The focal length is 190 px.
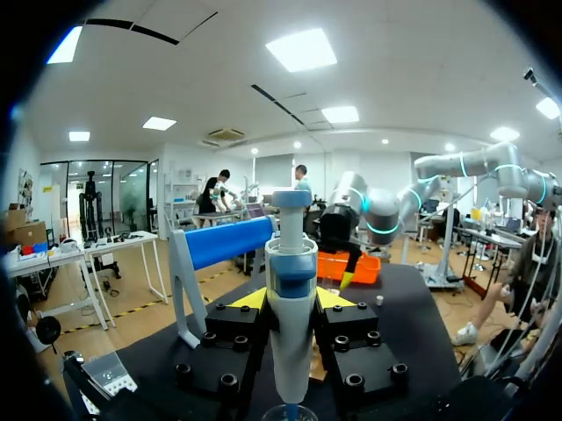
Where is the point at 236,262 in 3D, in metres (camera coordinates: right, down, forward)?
(-0.854, 0.698, 2.851)

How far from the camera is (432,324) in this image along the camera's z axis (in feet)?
1.109

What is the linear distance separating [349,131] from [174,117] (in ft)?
11.813

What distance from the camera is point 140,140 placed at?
3210mm

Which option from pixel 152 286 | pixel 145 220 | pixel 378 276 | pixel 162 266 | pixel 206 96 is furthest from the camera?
pixel 145 220

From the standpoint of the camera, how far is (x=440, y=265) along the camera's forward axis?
6.182 ft

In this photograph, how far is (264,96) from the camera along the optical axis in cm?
235.9

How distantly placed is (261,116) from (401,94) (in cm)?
249.0

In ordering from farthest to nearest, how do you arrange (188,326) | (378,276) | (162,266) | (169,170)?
(169,170), (162,266), (378,276), (188,326)

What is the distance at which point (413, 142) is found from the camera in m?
3.626

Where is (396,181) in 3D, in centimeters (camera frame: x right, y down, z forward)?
(309.4, -108.4, 472.8)

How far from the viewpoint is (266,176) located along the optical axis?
6.477 meters

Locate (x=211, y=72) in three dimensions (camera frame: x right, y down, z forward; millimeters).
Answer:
(-949, -1772, 1571)

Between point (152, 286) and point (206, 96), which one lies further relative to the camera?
point (206, 96)

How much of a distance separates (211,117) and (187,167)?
2081 mm

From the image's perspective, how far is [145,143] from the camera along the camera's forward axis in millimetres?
3476

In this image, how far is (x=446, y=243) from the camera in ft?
5.981

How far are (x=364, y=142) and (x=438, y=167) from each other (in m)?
4.347

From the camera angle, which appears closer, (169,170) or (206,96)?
(206,96)

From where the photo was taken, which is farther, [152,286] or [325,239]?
[152,286]

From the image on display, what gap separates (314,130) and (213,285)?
146.60 inches

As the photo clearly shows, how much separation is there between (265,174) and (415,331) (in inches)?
257.17

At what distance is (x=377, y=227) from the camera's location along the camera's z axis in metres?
0.483
